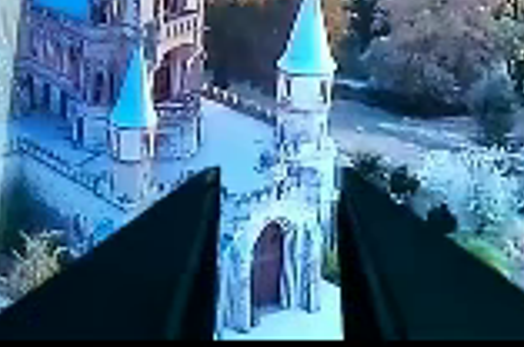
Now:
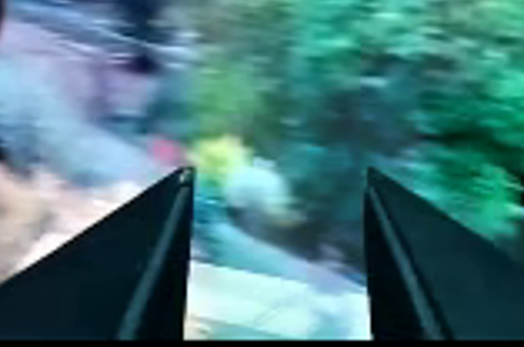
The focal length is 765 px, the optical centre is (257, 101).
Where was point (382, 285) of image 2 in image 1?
on the gripper
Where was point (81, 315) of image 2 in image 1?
on the gripper
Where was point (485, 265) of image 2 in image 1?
on the gripper
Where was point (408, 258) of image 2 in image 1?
on the gripper
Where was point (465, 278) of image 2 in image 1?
on the gripper
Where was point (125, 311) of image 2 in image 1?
on the gripper
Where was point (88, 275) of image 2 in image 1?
on the gripper
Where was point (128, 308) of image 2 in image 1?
on the gripper
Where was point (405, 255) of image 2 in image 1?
on the gripper
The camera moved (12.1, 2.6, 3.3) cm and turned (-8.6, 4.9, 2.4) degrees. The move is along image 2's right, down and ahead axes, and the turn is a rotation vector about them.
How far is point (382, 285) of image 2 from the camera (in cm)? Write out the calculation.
In image 1: it moves with the camera, so can't triangulate
Depth by eye ≈ 15.0 cm
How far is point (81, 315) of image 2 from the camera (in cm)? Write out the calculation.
In image 1: it moves with the camera, so can't triangulate
Depth by eye ≈ 10.2 cm
